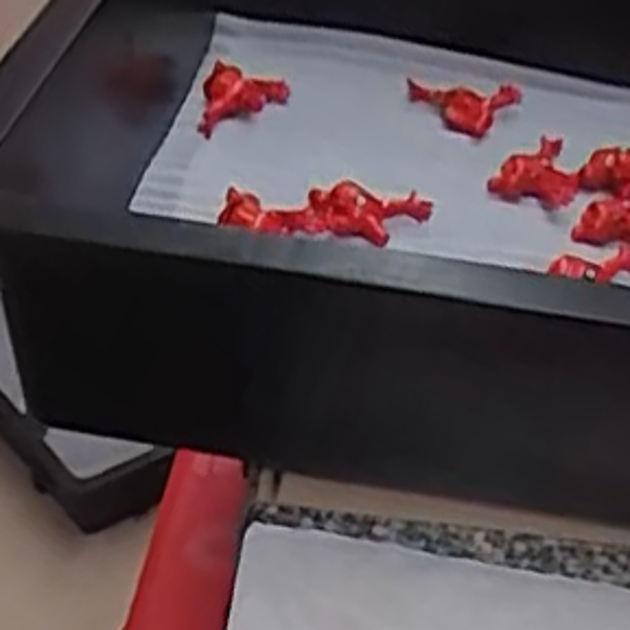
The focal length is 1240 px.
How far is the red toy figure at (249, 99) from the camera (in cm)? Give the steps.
Edge pixels: (197, 126), (289, 86)
Real size: about 4.3 cm
Size in the image = sqrt((289 - 197)^2 + (126 - 86)^2) = 100 px
Distance from the camera = focal length * real size / size in the image = 1240 * 4.3 / 100 = 53.3 cm
